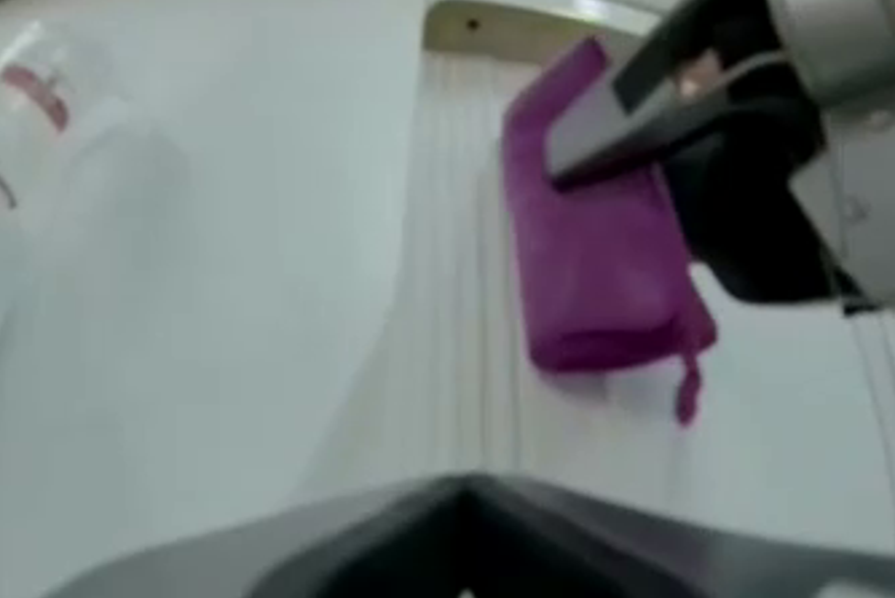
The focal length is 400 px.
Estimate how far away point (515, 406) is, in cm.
15.3
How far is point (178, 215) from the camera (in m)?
0.741
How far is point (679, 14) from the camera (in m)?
0.099
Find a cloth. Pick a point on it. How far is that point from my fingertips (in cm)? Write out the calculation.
Where the fingertips would meet: at (484, 462), depth ≈ 11.0 cm
Cloth: at (593, 248), depth ≈ 14.3 cm
Forward = object depth - fingertip depth = 14.3 - 11.0 = 3.3 cm
Right of the fingertips ≈ 4.2 cm
Down from the fingertips ≈ -6.4 cm
Straight-line distance = √(forward² + right² + down²) = √(3.3² + 4.2² + (-6.4)²) = 8.3 cm
